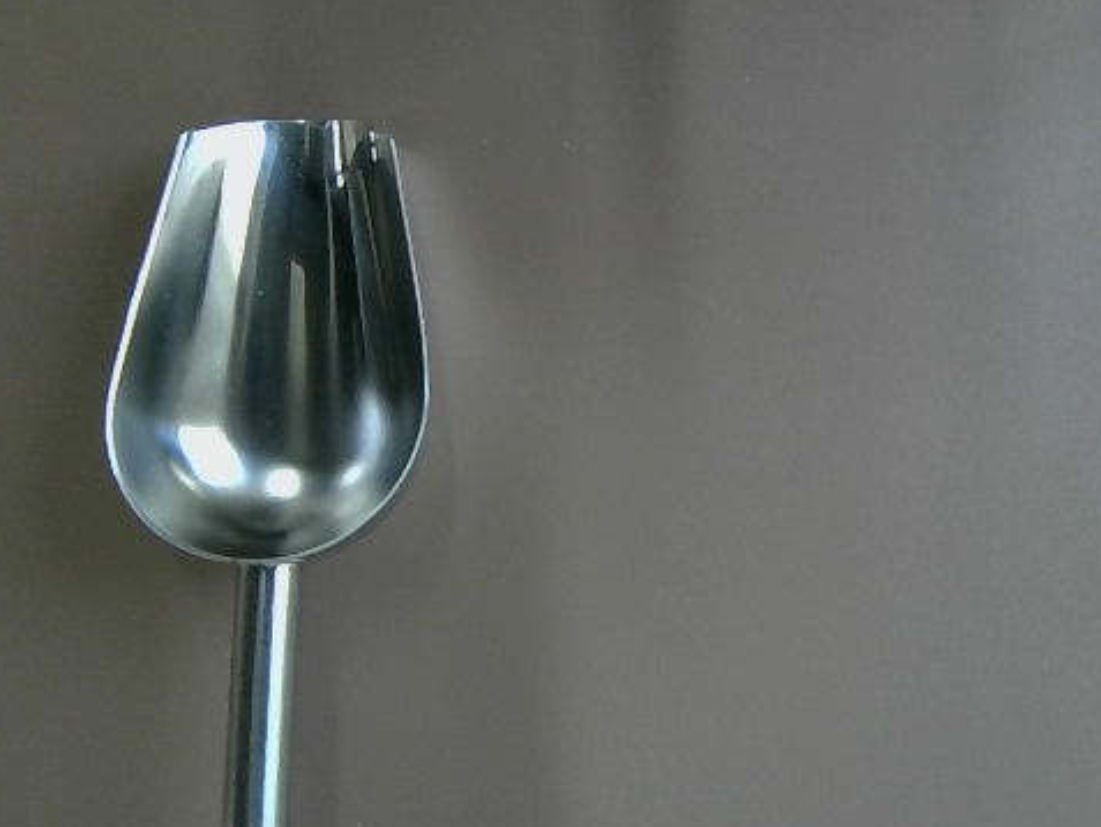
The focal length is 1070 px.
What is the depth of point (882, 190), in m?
0.357
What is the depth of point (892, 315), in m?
0.357
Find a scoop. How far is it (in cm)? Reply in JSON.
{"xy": [268, 393], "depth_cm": 33.4}
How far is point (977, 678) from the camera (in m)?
0.358
